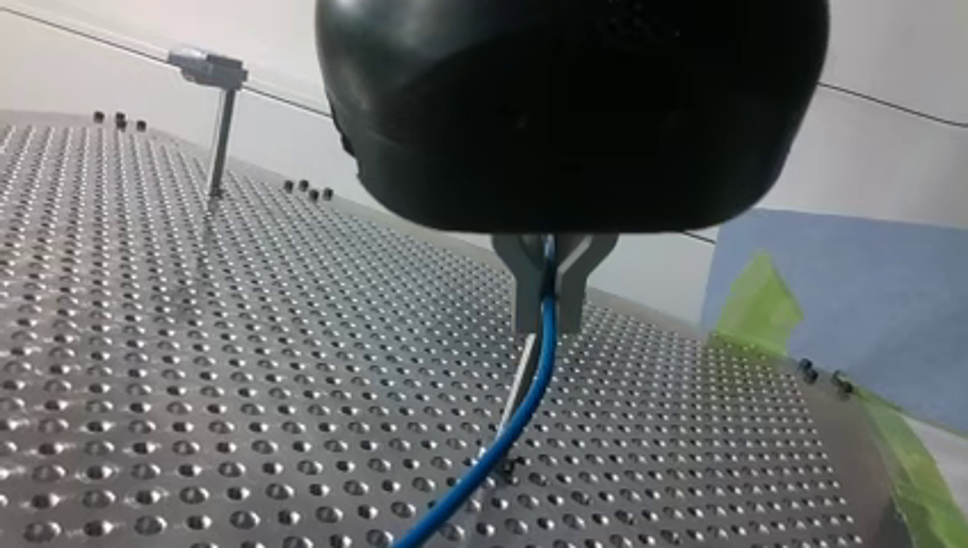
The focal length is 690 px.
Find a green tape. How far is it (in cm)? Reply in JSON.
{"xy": [761, 313], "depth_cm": 66.8}
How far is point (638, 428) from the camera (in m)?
0.397
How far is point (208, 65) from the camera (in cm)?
52.8
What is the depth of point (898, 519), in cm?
37.8
